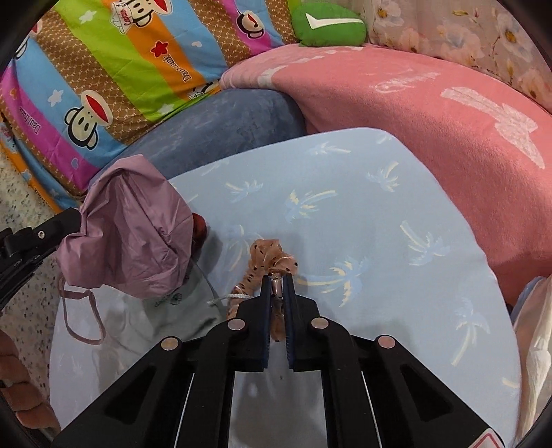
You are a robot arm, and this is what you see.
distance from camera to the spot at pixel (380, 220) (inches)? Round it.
Estimated at 7 in.
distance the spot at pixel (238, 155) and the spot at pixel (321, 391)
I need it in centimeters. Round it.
About 31 cm, straight-line.
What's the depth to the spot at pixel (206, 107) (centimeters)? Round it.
About 61 cm.
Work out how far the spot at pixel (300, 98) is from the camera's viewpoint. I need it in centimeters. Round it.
The spot at pixel (300, 98) sits about 45 cm away.
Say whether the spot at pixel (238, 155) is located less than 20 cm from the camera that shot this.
no
